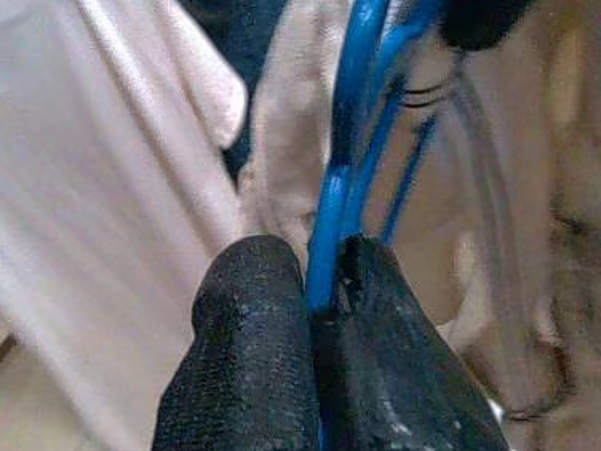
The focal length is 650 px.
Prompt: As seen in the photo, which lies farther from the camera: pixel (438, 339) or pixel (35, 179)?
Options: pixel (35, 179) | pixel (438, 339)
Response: pixel (35, 179)

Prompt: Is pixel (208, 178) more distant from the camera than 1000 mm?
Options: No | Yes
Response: No

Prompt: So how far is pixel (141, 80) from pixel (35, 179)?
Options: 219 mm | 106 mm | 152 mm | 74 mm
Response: 152 mm

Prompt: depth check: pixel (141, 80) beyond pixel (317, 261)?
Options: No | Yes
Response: Yes

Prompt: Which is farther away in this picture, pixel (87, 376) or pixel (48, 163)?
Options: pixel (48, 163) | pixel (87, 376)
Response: pixel (87, 376)

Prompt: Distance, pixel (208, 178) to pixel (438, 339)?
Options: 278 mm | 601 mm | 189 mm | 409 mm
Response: 601 mm

